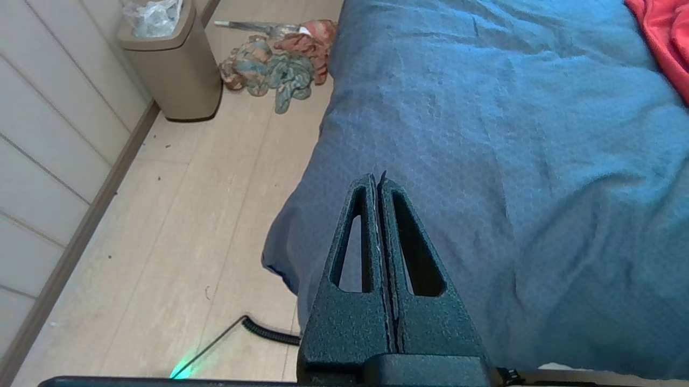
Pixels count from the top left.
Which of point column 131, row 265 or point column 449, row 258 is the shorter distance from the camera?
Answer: Point column 449, row 258
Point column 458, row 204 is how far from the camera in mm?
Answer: 295mm
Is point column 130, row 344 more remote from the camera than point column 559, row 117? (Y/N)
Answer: Y
